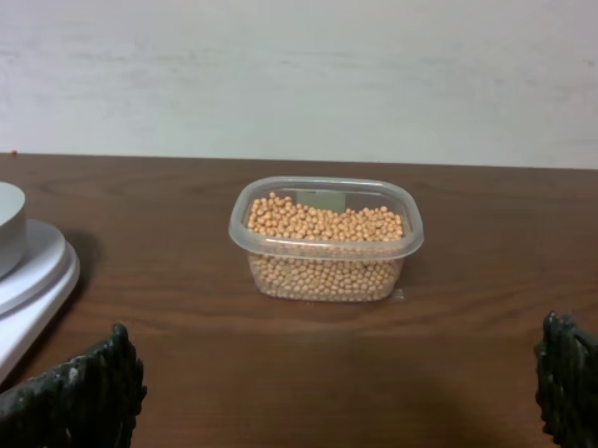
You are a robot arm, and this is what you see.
camera range to pixel x=476, y=405: 26.4 centimetres
sensor-to-pixel x=194, y=132 distance: 60.3 centimetres
nearest pick (pixel x=52, y=28, pixel x=197, y=424): pixel x=197, y=424
camera range to pixel x=368, y=66: 54.5 centimetres
